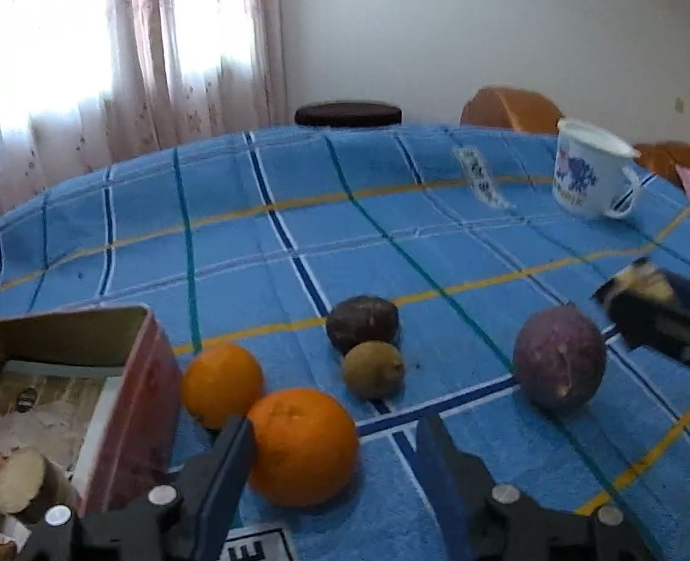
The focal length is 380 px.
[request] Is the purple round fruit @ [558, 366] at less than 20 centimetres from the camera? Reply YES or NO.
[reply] YES
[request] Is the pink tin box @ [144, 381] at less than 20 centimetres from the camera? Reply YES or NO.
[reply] YES
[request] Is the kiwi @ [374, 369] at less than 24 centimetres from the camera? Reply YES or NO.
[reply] YES
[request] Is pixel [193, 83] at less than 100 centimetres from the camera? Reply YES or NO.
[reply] NO
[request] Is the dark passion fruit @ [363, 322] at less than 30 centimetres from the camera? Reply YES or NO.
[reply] YES
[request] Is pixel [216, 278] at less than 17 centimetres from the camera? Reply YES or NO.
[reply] NO
